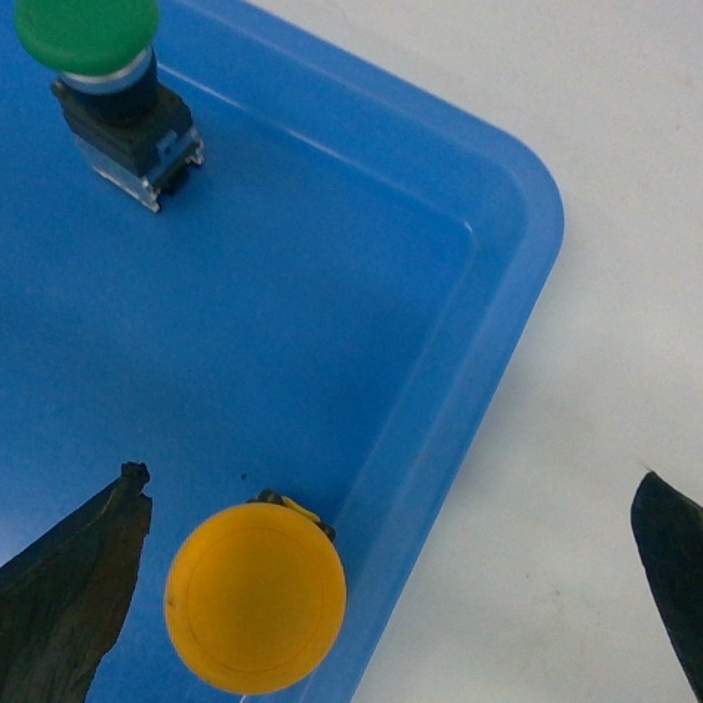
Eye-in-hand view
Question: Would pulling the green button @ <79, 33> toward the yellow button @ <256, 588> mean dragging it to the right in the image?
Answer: yes

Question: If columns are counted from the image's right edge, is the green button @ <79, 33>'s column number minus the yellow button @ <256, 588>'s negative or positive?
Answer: positive

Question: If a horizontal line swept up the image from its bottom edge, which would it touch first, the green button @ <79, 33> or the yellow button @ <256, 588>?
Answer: the yellow button

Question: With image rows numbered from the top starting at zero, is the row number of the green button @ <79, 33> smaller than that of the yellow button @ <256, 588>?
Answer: yes

